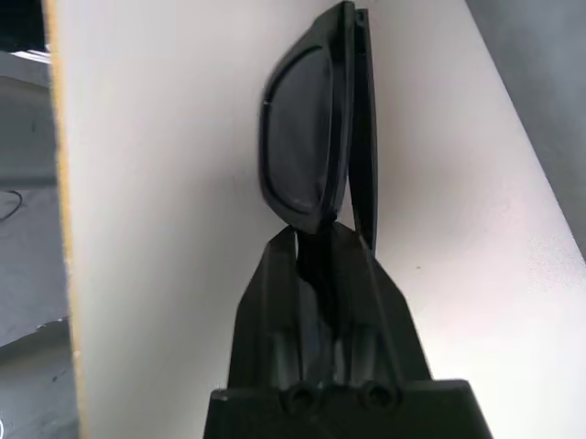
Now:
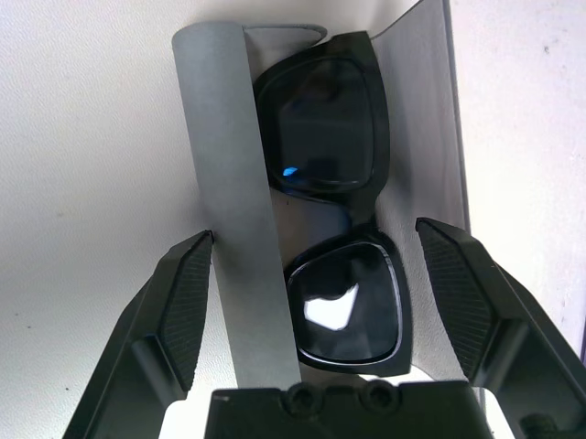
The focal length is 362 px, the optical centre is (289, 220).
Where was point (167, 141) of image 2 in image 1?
[454, 32]
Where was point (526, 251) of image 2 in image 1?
out of view
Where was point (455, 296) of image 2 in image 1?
on the gripper
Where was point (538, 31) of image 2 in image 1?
out of view
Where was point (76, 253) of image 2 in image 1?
[402, 149]
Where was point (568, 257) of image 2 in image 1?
out of view
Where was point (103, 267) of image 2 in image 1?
[425, 157]
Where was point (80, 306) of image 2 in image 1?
[413, 195]
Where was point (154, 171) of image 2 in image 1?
[449, 62]
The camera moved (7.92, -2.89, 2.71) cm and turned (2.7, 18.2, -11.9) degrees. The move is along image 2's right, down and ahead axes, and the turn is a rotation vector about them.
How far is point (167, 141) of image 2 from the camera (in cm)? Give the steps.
In image 1: (454, 32)
Lens distortion: small
With the camera's turn undone = (454, 32) rotated by (-2.7, -18.2, 11.9) degrees = (356, 92)
Parallax in x = 356 - 167 = 189 px
Pixels from centre = 356 - 289 = 67 px
Depth = (focal length · move right - pixels from centre · move ahead) / parallax = (362 · 7.92 - 67 · 2.71) / 189 = (2867.04 - 181.57) / 189 = 2685.47 / 189 = 14.2 cm
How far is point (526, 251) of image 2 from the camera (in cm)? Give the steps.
In image 1: out of view, so can't triangulate
Depth by eye ≈ 21.2 cm
